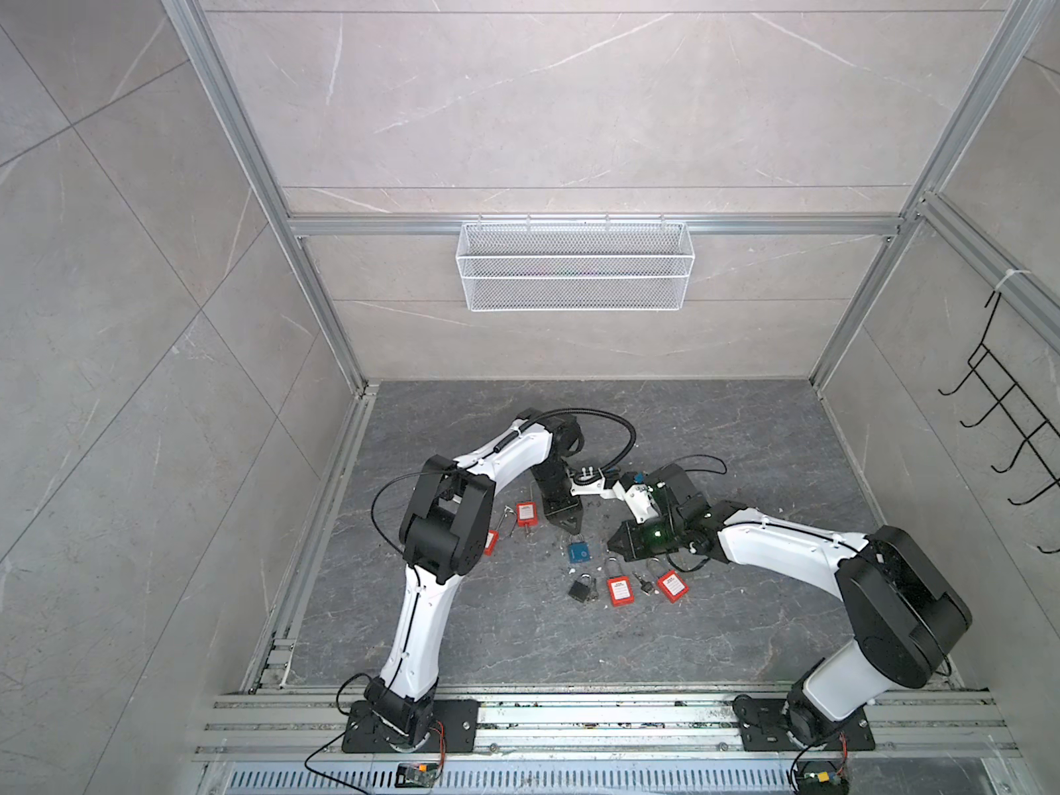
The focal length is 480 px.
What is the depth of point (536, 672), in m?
0.805
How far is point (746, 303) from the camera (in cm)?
109.7
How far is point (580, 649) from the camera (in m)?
0.829
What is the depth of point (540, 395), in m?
1.212
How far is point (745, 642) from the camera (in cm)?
83.5
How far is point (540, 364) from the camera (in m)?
1.229
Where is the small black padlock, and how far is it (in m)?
(580, 589), 0.892 m
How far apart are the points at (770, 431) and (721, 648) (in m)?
0.525
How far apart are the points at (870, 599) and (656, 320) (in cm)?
79.4
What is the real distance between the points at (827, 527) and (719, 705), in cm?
42.4
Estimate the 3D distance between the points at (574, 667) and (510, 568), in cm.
20.9
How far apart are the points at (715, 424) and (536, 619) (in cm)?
60.9
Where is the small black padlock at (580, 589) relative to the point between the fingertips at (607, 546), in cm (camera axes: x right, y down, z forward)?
-4.9, 8.2, 0.9
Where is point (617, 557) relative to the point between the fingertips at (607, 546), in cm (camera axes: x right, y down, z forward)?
2.2, 3.4, 4.7
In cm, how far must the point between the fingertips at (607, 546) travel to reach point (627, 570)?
7.6
